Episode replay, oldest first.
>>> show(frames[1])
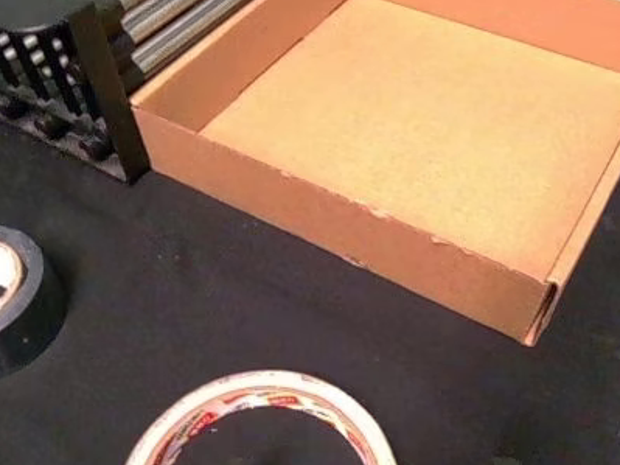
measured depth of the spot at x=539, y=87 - 0.338 metres
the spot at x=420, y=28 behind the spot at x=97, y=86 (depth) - 0.116 metres
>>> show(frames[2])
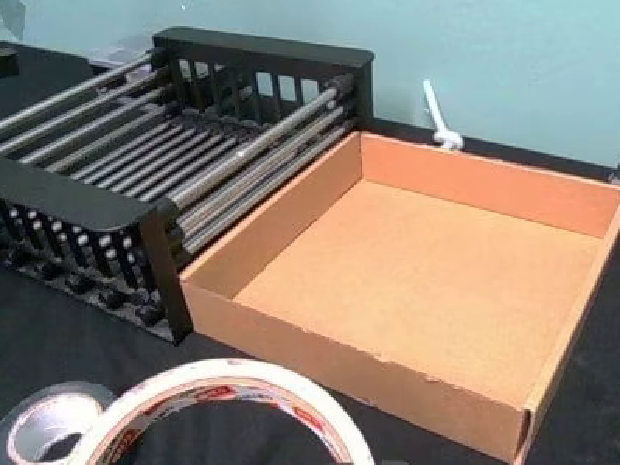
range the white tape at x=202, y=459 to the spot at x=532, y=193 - 0.276 metres
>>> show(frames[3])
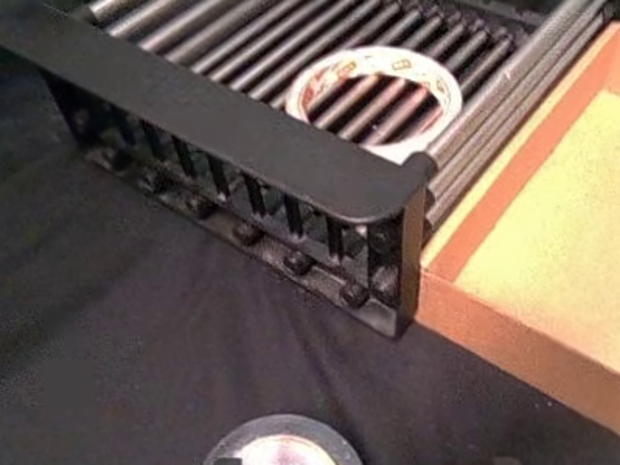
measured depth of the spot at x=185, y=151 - 0.299 metres
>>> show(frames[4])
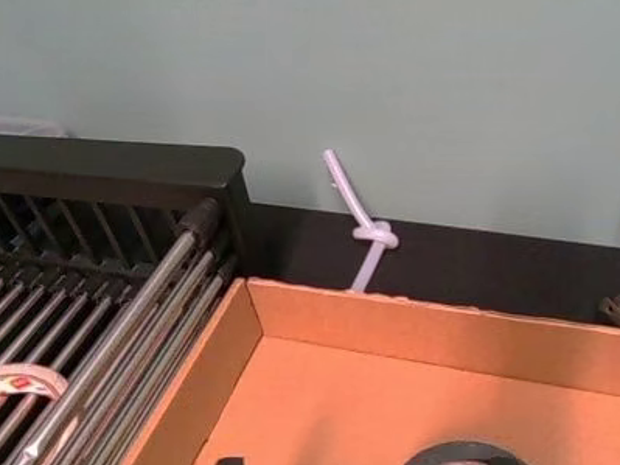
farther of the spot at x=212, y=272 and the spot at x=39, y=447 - The spot at x=212, y=272
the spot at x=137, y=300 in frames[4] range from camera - 0.246 metres
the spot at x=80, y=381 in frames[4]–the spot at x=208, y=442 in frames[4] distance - 0.082 metres
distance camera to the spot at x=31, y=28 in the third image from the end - 0.880 metres
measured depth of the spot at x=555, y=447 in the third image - 0.219 metres
